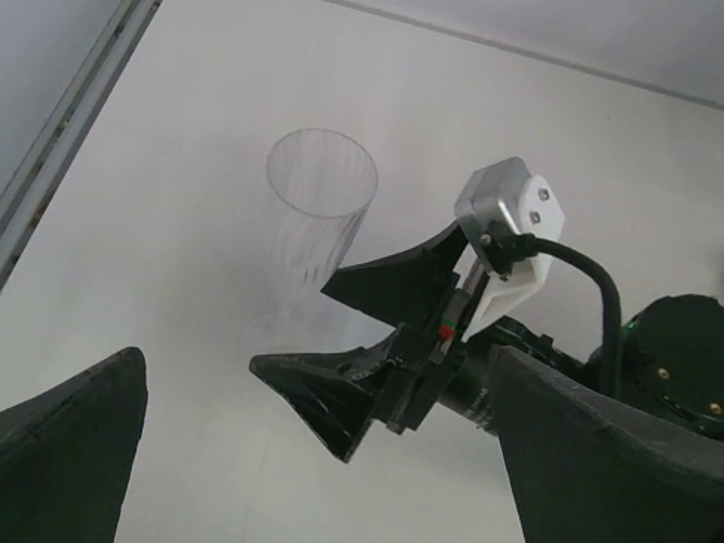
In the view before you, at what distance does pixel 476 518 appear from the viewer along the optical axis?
0.411m

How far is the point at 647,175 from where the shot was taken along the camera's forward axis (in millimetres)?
642

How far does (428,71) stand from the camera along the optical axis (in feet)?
2.144

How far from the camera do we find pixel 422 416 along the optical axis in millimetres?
310

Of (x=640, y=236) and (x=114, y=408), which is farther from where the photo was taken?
(x=640, y=236)

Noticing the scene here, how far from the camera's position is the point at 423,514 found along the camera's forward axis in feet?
1.328

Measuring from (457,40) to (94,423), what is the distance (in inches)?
26.75

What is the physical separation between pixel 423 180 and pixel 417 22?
0.820 feet

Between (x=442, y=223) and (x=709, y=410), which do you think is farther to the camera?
(x=442, y=223)

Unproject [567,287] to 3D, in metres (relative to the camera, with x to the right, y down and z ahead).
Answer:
(0.187, 0.015, 0.538)

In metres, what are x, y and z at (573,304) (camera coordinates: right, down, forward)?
(0.189, 0.030, 0.529)

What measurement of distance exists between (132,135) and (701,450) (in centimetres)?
53.0

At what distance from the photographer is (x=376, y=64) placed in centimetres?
64.3

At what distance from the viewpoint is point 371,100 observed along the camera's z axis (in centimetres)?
61.2

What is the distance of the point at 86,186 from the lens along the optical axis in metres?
0.482

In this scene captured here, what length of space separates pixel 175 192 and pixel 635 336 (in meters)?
0.387

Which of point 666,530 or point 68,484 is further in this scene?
point 68,484

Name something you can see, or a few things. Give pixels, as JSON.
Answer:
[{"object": "upright wine glass", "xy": [321, 214]}]
